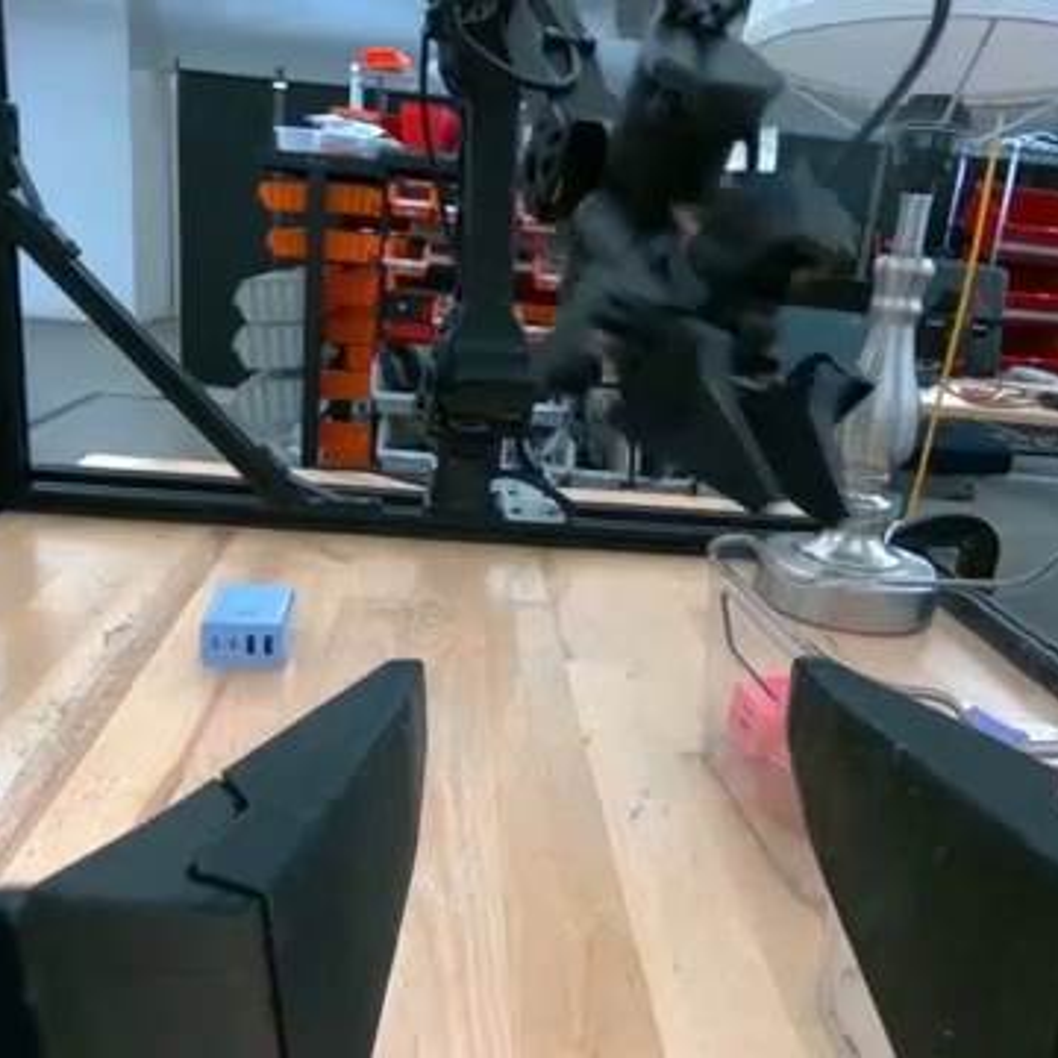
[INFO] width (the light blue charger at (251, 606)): 4.7 cm
